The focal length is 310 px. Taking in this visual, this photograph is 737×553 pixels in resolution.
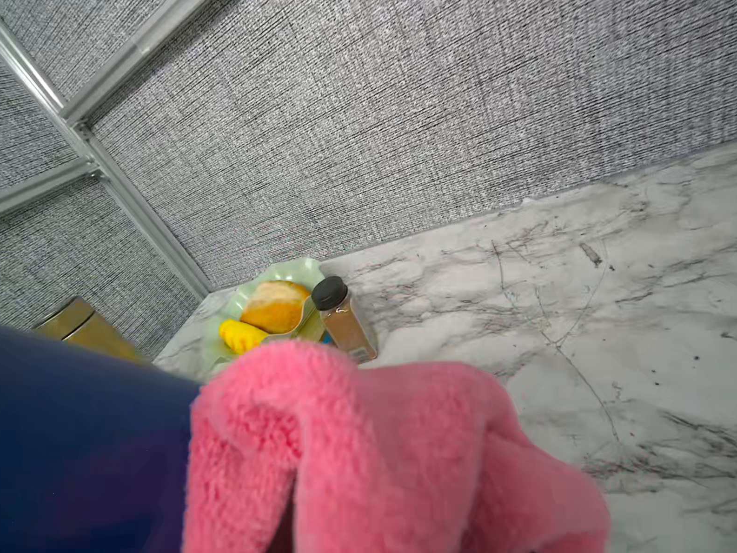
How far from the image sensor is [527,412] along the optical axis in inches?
11.12

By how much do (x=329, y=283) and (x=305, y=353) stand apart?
0.30m

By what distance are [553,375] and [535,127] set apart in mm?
337

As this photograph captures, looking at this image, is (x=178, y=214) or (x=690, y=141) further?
(x=178, y=214)

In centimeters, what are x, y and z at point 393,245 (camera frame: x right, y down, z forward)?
(4.5, -5.7, 60.8)

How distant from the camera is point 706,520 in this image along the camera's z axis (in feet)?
0.66

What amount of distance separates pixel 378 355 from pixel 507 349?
5.93 inches

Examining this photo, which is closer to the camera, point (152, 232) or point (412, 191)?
point (412, 191)

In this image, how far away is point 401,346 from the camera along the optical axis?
403 mm

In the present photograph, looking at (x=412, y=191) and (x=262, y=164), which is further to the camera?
(x=262, y=164)

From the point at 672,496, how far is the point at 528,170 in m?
0.41

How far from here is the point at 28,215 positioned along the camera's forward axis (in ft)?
1.78

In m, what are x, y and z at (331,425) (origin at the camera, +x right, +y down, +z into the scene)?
(-0.008, 0.028, 0.064)

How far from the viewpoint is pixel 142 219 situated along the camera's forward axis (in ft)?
2.35

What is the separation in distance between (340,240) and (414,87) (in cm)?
30.7

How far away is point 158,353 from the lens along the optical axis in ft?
2.34

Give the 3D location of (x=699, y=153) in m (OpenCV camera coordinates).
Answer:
(0.421, -0.147, 0.428)

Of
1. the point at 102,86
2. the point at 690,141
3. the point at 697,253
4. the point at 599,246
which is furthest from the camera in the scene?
the point at 102,86

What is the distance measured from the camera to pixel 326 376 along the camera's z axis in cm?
6.9

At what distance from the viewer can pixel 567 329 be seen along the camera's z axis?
0.32m

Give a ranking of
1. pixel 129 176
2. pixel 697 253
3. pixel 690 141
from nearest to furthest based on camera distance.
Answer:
pixel 697 253 → pixel 690 141 → pixel 129 176

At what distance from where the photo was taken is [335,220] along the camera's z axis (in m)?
0.65

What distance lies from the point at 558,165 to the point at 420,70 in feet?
0.80
